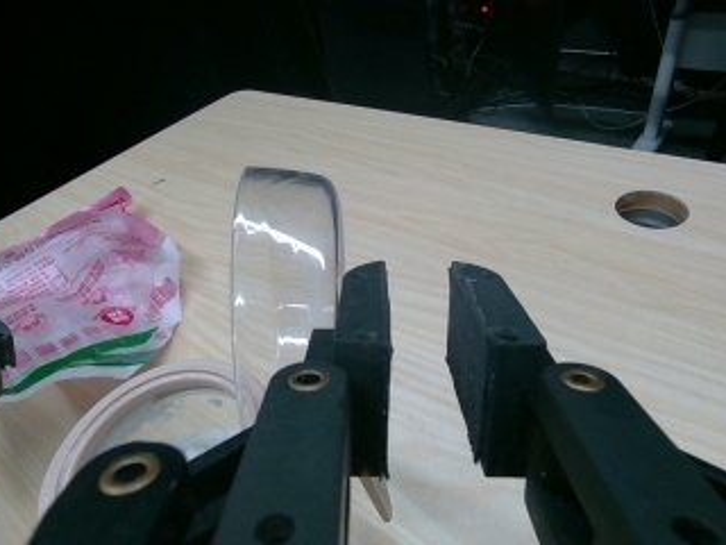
Query: Find the distance between the lid at column 282, row 262 and the camera. Measure in centimetres. Round it. Answer in JSON.
Result: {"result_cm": 11}
Query: Give me the range from the camera to the surface at column 262, row 96. Measure in centimetres. Round it. Answer in JSON.
Result: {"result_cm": 66}
Query: Give me the range from the camera to the surface at column 463, row 32. Measure in centimetres. Round it. Answer in JSON.
Result: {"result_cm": 182}
Query: Check whether the distance from the camera to the surface at column 107, row 230 exceeds 70cm. Answer in JSON.
Result: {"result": false}
Query: What's the z-distance of the surface at column 82, row 321 from the camera? Measure in centimetres. Round it. Answer in JSON.
Result: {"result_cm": 32}
